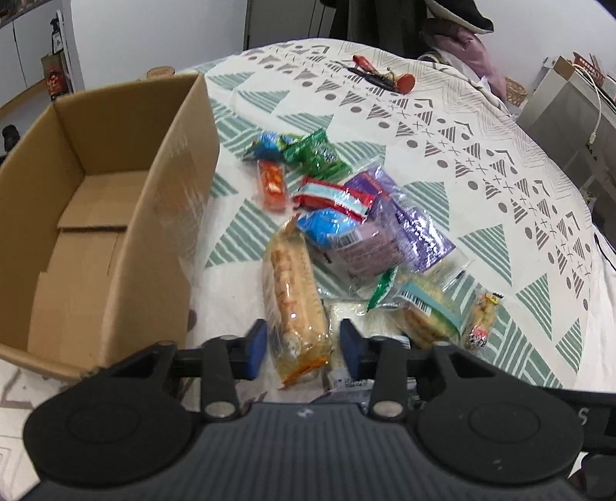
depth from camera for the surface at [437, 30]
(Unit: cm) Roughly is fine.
~55 cm
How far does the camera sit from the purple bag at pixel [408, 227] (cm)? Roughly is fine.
~21 cm
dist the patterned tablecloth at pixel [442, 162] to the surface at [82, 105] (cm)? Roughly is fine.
~39 cm
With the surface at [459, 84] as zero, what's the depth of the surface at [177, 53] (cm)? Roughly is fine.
~62 cm
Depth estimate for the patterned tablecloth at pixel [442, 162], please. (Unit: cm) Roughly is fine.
~32 cm
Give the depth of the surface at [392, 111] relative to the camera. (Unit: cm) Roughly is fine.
~37 cm
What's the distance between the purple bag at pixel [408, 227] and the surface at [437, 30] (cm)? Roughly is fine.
~76 cm
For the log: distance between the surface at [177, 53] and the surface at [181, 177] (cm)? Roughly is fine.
~143 cm
